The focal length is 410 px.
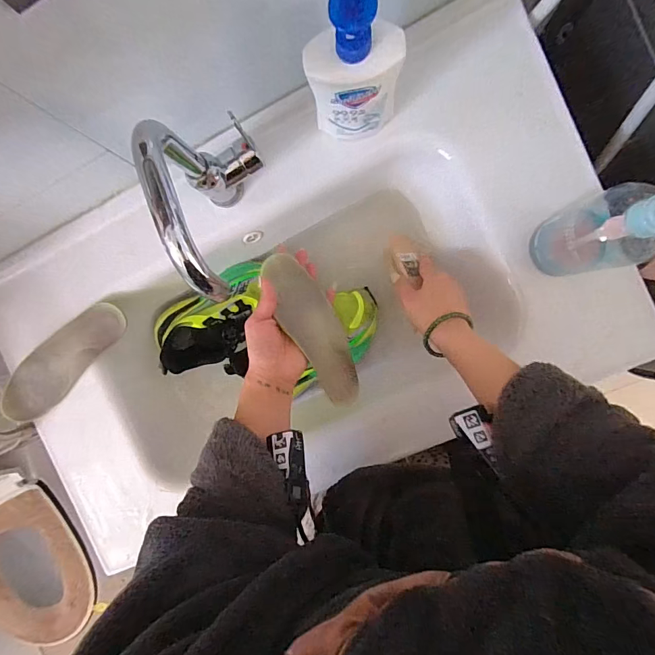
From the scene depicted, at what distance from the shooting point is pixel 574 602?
0.660ft

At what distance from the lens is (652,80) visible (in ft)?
1.477

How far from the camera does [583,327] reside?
496 mm

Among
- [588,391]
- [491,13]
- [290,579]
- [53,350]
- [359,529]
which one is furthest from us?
[53,350]

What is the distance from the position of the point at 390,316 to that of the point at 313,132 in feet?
0.846

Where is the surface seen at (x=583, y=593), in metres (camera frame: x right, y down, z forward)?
(0.127, 0.133, 0.203)

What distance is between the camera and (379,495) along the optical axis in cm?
42.1

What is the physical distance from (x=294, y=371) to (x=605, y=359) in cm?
36.5

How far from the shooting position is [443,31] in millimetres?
482

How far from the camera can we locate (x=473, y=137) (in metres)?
0.497

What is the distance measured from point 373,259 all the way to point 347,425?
242 millimetres

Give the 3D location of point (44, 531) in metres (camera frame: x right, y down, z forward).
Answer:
(-0.732, 0.527, 0.996)

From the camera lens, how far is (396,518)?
40.9 cm

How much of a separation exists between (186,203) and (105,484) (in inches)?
16.14

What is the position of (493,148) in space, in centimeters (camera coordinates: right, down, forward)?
(19.3, -20.8, 49.6)

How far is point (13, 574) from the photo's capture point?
0.984 meters

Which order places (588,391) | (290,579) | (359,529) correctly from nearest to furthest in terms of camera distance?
(290,579)
(588,391)
(359,529)

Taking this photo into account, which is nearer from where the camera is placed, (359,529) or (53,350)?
(359,529)

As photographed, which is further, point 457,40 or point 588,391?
point 457,40

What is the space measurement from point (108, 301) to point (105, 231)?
101mm

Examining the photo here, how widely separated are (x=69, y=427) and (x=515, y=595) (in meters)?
0.574

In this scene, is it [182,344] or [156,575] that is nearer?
[156,575]

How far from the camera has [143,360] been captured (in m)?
0.579
